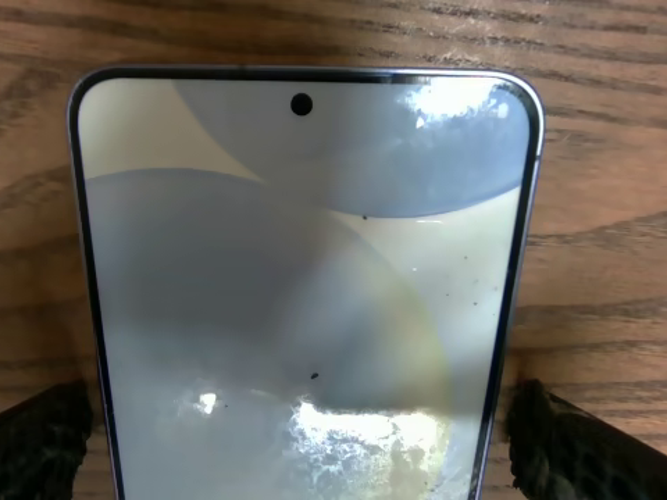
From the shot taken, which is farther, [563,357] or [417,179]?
[563,357]

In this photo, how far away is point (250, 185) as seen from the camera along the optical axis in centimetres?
7.4

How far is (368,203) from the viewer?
74mm

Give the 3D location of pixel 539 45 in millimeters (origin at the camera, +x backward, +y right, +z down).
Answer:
(-77, 34, -34)

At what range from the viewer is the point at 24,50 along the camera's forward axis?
72 millimetres

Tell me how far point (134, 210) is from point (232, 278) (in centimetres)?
2.0

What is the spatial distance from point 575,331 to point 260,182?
69 millimetres

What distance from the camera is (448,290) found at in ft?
0.257

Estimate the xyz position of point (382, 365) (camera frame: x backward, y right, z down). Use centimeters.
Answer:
(-8.3, 0.9, 2.1)

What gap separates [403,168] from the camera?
73mm

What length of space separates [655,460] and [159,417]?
0.270 feet

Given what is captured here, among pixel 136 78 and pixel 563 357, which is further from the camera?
pixel 563 357

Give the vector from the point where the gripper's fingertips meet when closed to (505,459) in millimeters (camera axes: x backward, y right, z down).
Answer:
(-7, 45, 13)

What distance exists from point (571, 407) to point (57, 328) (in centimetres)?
10.1

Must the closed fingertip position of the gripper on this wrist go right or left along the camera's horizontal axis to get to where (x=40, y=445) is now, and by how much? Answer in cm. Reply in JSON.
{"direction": "left", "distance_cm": 4.6}

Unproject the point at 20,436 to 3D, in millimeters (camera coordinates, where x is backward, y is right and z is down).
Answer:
(-72, -53, 31)

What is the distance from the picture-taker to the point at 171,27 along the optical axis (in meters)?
0.073

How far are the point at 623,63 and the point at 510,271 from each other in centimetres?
4.0

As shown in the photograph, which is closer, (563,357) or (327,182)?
(327,182)

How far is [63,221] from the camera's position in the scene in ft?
0.266

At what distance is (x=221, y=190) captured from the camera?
0.242 feet

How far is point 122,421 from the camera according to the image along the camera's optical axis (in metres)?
0.086

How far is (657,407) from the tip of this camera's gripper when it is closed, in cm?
7.6
